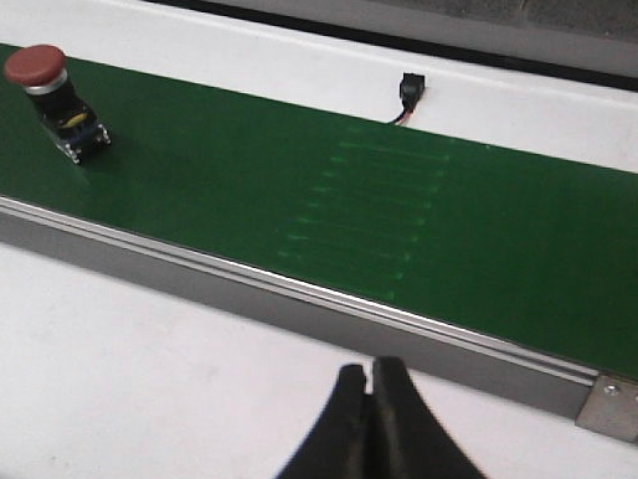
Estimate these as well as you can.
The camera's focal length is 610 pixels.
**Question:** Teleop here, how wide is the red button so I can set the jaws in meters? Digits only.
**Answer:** 0.035

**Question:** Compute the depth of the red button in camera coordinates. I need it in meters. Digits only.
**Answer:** 0.371

